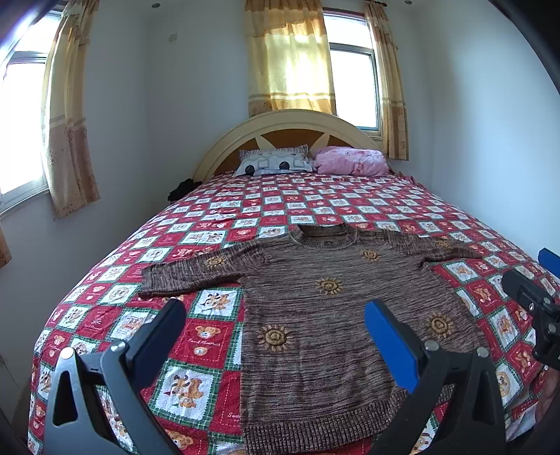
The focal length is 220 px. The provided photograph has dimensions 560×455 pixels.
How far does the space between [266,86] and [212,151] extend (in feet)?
2.504

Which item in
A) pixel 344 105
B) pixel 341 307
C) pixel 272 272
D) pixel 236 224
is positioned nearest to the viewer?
pixel 341 307

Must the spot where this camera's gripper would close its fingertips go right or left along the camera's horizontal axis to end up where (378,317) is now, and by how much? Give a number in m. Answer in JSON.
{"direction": "right", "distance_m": 0.053}

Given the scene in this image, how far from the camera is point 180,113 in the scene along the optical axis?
165.0 cm

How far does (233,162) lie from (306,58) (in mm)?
1215

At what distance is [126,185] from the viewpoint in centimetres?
140.7

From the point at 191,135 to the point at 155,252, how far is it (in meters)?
1.607

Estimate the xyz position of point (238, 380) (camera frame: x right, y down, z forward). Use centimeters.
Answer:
(-4.3, 18.0, 22.5)

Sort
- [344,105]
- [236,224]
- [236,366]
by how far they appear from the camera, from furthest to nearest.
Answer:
[344,105]
[236,224]
[236,366]

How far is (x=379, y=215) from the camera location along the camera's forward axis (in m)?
0.703

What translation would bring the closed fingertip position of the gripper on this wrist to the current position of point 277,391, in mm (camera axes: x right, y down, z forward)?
(6, 147, 77)

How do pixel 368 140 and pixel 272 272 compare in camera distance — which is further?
pixel 368 140

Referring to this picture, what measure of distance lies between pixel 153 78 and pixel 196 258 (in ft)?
7.194

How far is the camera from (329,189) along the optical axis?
1064 millimetres

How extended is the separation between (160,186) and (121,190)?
593 millimetres

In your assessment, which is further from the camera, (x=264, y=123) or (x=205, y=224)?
(x=264, y=123)

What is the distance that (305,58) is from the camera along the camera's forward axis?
141.0cm

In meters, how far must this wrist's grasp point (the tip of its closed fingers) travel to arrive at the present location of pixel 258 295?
0.256

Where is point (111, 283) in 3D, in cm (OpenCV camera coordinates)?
(-40.5, 11.3, 42.0)

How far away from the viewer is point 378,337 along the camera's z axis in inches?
3.50

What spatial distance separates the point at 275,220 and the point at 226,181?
906mm

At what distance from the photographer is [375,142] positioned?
1.653 metres

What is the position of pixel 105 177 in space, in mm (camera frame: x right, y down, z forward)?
(-1209, -444, 1158)

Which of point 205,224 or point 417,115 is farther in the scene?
point 417,115

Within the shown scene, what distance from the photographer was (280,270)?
441 mm

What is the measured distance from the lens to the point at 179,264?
46.8cm

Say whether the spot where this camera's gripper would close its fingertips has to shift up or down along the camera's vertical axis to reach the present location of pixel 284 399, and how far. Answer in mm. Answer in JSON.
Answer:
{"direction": "down", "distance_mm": 152}
